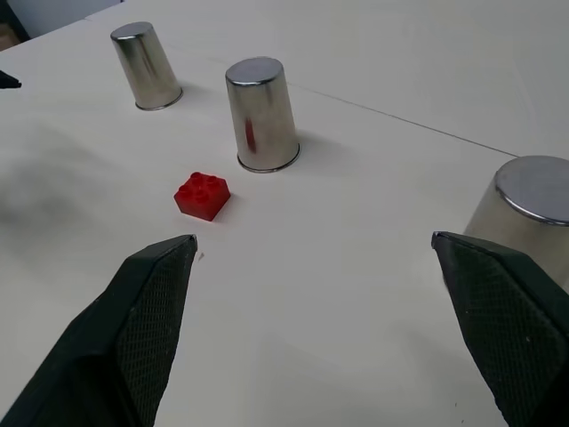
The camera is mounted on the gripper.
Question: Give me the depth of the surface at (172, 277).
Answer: 8.3 centimeters

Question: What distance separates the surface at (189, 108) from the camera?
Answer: 39.0 centimeters

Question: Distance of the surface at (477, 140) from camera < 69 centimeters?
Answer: Yes

